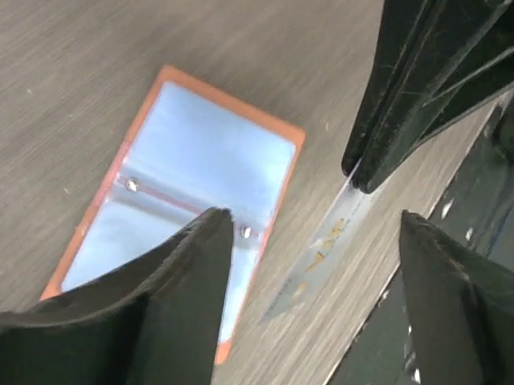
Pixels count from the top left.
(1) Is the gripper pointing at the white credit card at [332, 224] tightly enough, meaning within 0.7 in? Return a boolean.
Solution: False
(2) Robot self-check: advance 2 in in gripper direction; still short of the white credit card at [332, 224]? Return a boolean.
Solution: False
